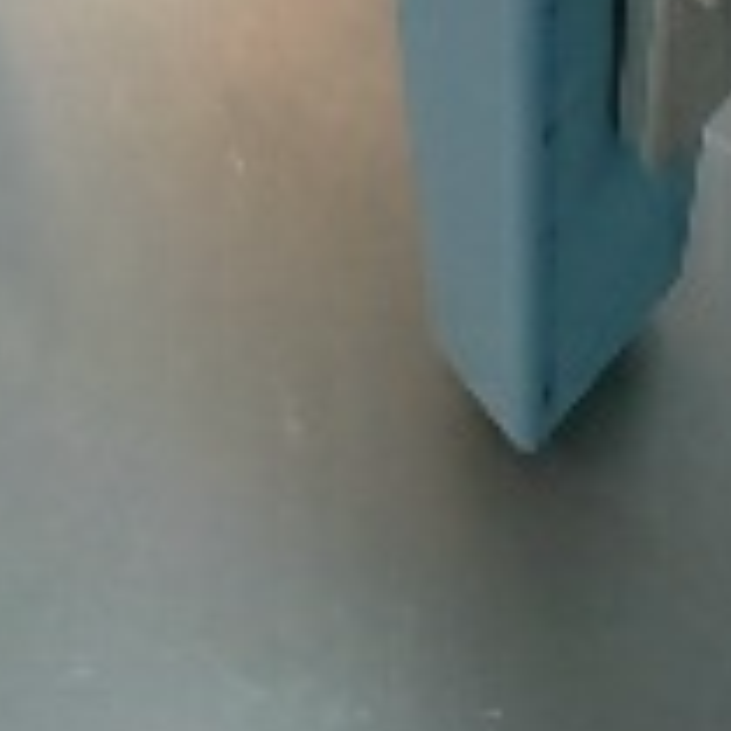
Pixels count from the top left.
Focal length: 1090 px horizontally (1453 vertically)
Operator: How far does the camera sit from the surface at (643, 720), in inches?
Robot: 6.8 in
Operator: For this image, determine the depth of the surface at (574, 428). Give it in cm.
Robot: 19.1 cm
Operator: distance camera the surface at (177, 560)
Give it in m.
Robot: 0.190 m
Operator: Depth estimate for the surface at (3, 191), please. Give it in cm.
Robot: 22.0 cm
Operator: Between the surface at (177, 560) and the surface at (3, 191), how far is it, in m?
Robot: 0.069 m
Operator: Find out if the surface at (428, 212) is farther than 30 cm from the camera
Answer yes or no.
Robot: No
